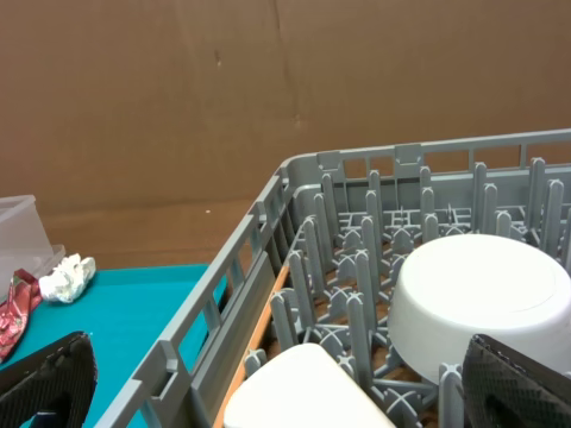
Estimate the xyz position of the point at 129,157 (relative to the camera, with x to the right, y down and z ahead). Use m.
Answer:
(-0.283, -0.102, 0.691)

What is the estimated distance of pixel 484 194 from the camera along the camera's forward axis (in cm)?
40.6

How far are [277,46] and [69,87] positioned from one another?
14.82 inches

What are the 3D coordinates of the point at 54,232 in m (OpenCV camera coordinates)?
(-0.429, 0.034, 0.702)

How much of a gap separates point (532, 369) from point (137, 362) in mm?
357

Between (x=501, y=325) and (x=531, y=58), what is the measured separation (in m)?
0.436

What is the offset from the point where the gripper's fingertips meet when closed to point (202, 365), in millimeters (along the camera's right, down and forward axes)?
(-55, 70, 170)

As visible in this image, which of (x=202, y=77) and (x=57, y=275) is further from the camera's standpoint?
(x=202, y=77)

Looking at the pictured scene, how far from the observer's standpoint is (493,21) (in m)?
0.485

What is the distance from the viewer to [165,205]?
71.9 cm

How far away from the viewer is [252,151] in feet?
2.075

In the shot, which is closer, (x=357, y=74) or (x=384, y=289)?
(x=384, y=289)

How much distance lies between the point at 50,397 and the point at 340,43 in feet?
1.784

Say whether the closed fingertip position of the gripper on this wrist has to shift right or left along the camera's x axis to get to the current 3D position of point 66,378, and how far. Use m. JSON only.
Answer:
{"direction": "left", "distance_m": 0.045}

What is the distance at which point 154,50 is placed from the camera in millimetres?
590

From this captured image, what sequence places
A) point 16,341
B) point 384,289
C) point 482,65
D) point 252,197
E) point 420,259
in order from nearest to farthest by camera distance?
point 420,259
point 384,289
point 16,341
point 482,65
point 252,197

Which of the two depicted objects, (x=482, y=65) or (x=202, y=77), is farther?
(x=202, y=77)

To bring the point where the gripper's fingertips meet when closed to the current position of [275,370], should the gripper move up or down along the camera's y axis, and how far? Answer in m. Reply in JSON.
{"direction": "down", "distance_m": 0.043}

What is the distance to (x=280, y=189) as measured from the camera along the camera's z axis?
44.6cm

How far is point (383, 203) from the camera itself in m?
0.494

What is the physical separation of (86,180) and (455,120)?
65.7 cm

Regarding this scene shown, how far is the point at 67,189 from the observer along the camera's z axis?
2.491ft

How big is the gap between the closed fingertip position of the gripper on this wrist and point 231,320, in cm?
21.8

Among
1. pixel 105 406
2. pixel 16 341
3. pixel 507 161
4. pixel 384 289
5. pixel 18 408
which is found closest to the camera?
pixel 18 408

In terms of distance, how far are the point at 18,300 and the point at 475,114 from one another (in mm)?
637

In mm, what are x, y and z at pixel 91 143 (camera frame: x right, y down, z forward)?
(-356, -130, 695)

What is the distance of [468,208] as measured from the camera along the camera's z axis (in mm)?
447
